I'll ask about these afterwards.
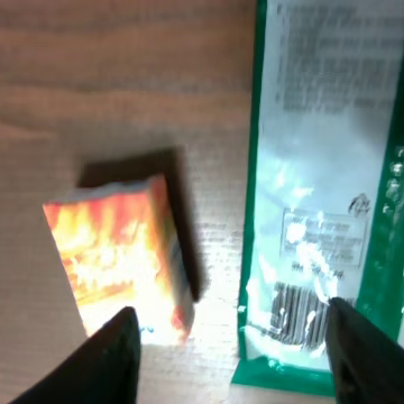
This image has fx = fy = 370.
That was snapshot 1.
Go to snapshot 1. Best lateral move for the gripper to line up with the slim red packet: left.
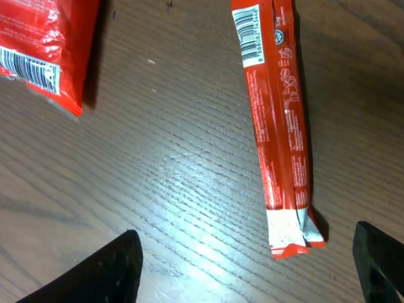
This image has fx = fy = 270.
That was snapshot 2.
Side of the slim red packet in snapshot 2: right.
